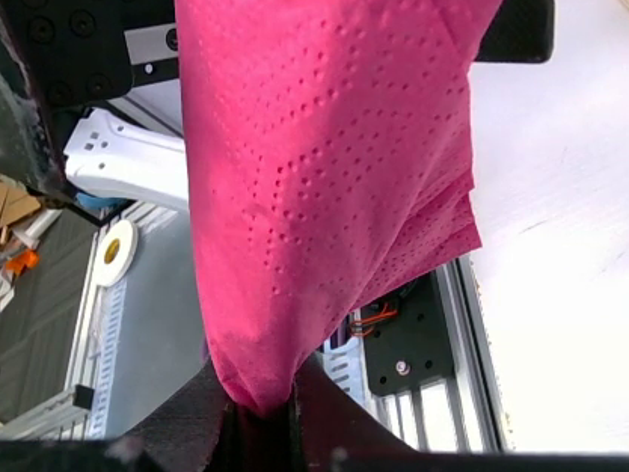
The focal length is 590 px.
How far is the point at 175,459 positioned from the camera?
6.8 cm

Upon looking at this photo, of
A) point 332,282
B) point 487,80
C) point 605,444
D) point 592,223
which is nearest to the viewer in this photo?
point 332,282

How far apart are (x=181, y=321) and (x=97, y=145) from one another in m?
0.289

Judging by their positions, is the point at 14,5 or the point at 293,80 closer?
the point at 293,80

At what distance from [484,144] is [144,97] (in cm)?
41.8

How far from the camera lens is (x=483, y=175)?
1.623 feet

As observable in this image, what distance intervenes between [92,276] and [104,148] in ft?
1.584

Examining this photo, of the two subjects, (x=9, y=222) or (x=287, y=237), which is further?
(x=9, y=222)

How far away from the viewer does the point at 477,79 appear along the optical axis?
550mm

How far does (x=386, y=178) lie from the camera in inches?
3.47

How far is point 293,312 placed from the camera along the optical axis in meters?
0.095

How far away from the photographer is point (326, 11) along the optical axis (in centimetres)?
7.0

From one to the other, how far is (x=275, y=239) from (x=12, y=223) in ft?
13.302

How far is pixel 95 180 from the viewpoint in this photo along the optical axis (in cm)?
44.7

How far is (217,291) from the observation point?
3.86 inches

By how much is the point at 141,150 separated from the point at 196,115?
37.5cm

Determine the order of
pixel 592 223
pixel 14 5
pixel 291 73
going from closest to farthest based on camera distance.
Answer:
1. pixel 291 73
2. pixel 14 5
3. pixel 592 223

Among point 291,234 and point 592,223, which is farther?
point 592,223

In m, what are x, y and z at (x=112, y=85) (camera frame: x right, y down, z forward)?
(-0.051, -0.038, 0.149)

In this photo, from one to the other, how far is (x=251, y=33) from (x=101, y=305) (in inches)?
32.40

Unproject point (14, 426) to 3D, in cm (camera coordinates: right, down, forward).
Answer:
(-42.4, 26.8, 78.9)

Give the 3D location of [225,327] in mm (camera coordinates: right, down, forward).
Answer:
(-15, 16, 99)

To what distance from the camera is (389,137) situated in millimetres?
83
